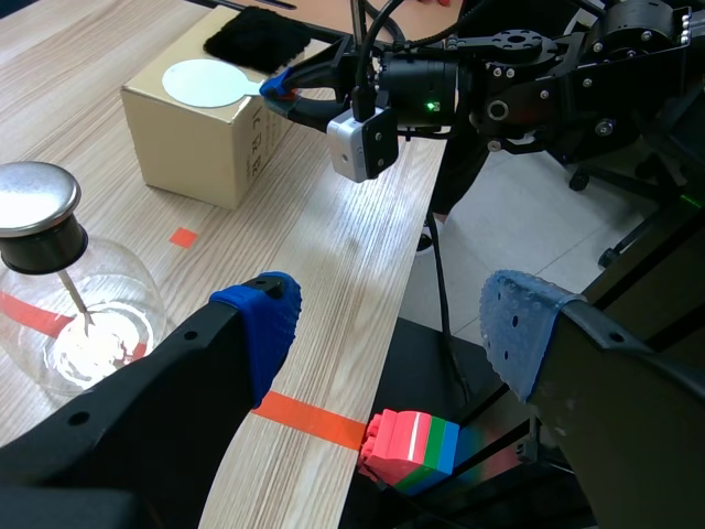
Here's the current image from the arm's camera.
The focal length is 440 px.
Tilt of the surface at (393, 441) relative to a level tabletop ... 49°
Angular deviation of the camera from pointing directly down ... 38°
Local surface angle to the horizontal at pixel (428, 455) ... 10°
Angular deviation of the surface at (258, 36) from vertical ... 89°
